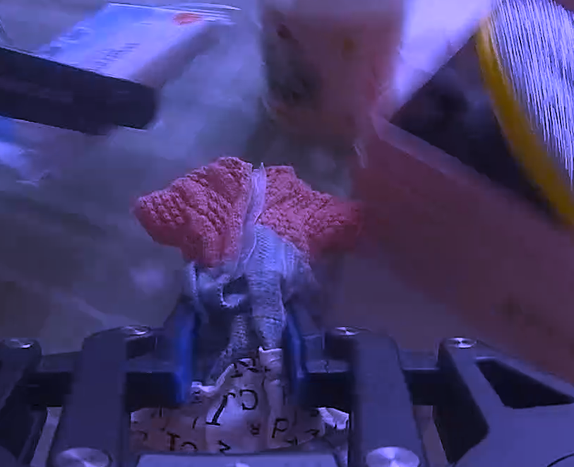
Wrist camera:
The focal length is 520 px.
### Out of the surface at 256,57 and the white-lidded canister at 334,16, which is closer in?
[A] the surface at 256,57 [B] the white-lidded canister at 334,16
B

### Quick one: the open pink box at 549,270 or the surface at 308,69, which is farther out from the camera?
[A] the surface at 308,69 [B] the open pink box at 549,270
A

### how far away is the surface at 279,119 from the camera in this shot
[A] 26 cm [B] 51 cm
A

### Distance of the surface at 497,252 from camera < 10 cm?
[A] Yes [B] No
B

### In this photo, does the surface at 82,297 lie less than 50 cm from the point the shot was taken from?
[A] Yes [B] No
A

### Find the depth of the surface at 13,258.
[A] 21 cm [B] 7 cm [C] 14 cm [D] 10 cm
A

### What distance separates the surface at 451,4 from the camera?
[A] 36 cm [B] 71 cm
A

